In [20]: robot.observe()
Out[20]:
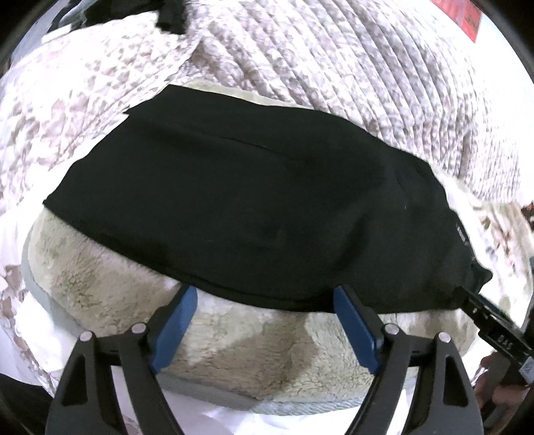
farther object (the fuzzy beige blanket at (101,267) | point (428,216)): Point (428,216)
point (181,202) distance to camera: 15 cm
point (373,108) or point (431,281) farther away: Point (373,108)
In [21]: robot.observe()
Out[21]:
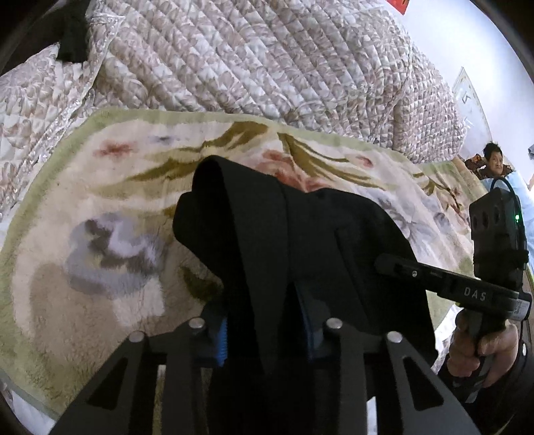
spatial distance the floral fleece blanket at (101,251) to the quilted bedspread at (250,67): 44 cm
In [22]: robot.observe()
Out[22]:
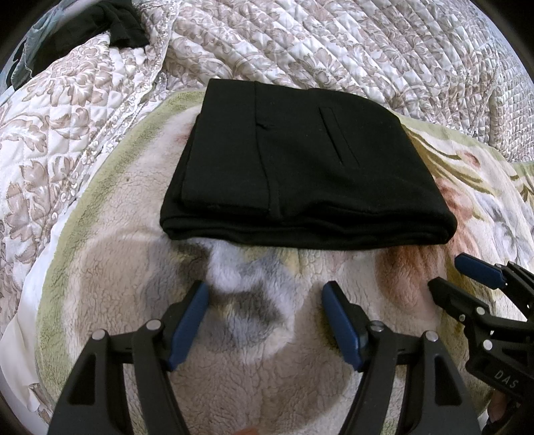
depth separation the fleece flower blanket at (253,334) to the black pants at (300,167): 4 cm
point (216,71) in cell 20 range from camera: 36 cm
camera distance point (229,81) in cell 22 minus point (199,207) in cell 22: 6 cm
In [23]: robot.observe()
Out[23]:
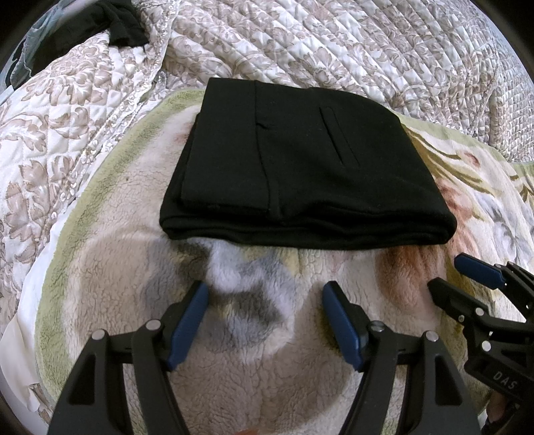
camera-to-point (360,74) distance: 28 cm
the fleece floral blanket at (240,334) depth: 10 cm
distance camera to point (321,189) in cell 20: 20 cm
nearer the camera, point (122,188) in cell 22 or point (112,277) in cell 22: Point (112,277) in cell 22
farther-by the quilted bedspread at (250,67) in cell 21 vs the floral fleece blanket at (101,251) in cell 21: 21 cm
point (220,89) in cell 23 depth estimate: 16 cm
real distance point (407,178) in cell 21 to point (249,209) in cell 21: 51 cm
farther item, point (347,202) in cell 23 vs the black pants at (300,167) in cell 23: The black pants at (300,167) in cell 23
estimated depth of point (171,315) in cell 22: 8 cm
